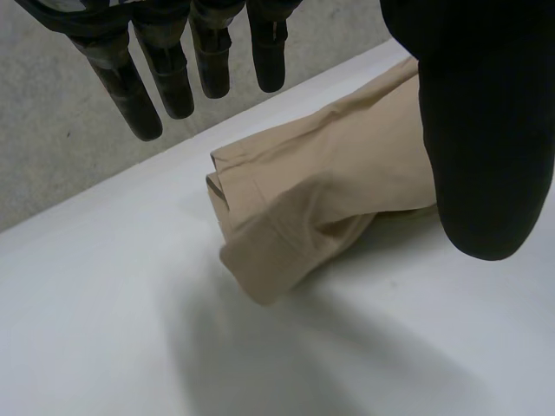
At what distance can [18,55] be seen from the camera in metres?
0.537

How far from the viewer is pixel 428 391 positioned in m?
0.191

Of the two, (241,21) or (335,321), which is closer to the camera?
(335,321)

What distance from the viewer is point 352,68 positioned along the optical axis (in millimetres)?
752

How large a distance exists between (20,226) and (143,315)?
0.435 metres

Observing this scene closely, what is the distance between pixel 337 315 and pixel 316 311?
17 millimetres

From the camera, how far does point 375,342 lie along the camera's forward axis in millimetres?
225

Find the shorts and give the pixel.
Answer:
(286, 234)

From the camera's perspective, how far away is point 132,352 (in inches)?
10.82

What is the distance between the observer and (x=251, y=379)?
8.99 inches

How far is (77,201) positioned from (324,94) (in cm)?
49.6

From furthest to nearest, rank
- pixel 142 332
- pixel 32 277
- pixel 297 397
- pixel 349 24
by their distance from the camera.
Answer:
pixel 349 24, pixel 32 277, pixel 142 332, pixel 297 397

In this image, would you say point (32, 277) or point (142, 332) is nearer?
point (142, 332)

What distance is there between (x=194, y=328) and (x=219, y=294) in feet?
0.118

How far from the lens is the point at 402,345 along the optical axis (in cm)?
21.8

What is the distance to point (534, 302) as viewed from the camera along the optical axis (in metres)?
0.214

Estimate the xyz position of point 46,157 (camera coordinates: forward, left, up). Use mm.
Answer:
(593, 408, 94)

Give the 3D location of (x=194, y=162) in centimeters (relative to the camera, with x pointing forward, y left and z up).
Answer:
(57.6, 14.2, 8.2)
